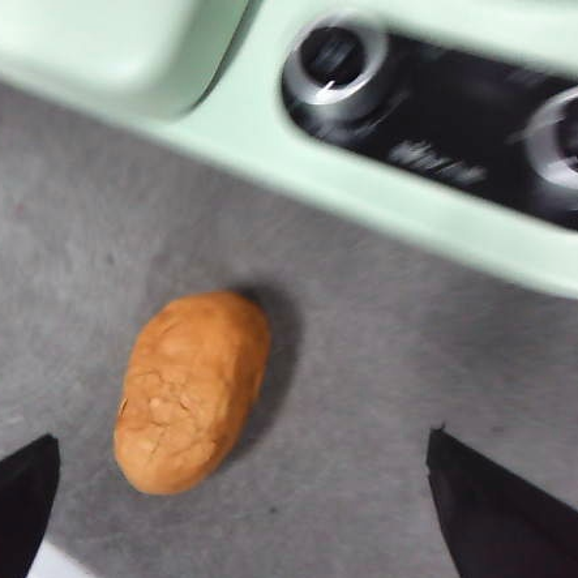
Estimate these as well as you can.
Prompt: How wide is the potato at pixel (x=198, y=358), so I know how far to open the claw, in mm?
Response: 54 millimetres.

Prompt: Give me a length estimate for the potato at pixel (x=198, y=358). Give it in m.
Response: 0.086 metres.

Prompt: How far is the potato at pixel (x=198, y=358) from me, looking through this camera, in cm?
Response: 23.6 centimetres.

